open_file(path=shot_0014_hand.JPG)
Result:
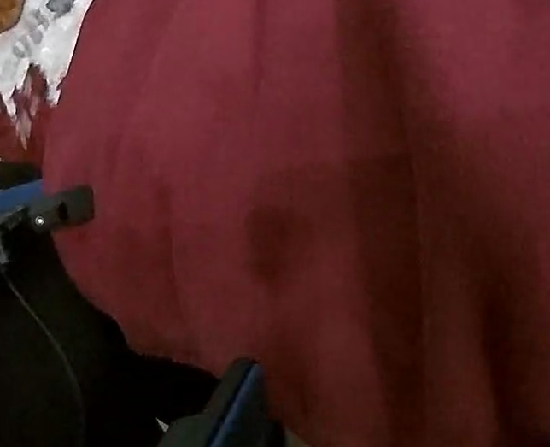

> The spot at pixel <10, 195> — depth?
approximately 338 mm
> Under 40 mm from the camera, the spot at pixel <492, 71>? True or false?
false
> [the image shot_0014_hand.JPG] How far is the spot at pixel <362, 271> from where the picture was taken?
approximately 132 mm
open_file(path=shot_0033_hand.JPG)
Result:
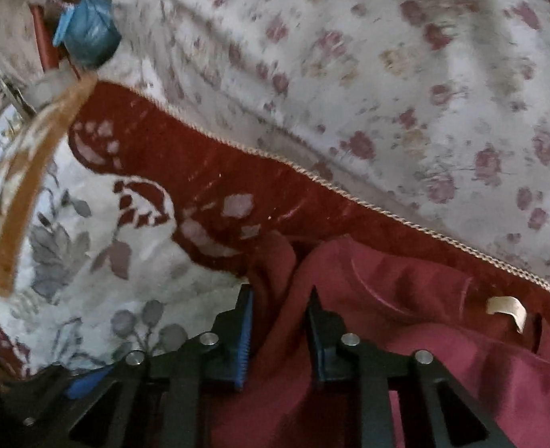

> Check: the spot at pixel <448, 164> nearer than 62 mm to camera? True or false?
false
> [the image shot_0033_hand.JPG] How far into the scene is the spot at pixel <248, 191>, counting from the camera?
approximately 232 mm
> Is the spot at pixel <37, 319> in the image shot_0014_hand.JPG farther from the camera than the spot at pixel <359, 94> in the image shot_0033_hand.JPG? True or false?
true
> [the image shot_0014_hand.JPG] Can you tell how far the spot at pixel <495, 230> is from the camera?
approximately 95 mm
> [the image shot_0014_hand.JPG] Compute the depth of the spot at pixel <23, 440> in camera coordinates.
approximately 297 mm
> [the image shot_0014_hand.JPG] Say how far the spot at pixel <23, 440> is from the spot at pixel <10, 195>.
approximately 162 mm
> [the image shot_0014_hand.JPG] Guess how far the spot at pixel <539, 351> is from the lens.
approximately 90 mm
